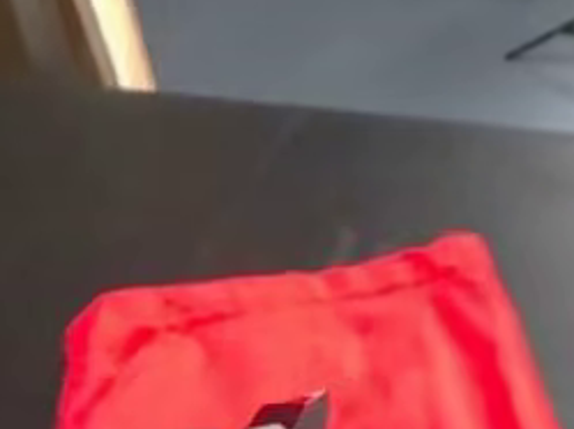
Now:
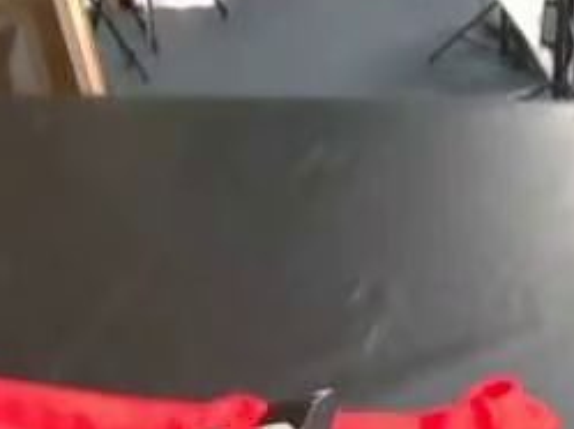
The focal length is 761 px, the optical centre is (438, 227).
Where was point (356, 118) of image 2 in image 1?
[414, 168]
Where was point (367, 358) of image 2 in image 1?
out of view
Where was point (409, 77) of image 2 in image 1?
out of view
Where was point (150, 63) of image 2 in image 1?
out of view
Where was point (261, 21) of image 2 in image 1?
out of view
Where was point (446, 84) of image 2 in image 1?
out of view
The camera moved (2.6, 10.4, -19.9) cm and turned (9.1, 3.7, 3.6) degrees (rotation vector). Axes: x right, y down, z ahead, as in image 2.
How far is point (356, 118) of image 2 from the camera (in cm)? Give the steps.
Same point in image 1: (414, 168)
Lens distortion: small
Without the rotation = (414, 168) rotated by (-9.1, -3.7, -3.6) degrees = (365, 292)
Disparity in y = 292 − 118 = 174 px
Pixels from centre = 292 − 227 = 65 px
Depth = (focal length × move down − pixels from centre × move ahead) ÷ disparity = (761 × 10.4 − 65 × (-19.9)) ÷ 174 = (7914.4 − (-1293.5)) ÷ 174 = 9207.9 ÷ 174 = 52.9 cm
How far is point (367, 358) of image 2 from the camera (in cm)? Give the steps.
Same point in image 1: out of view, so can't triangulate
Depth by eye ≈ 30.4 cm
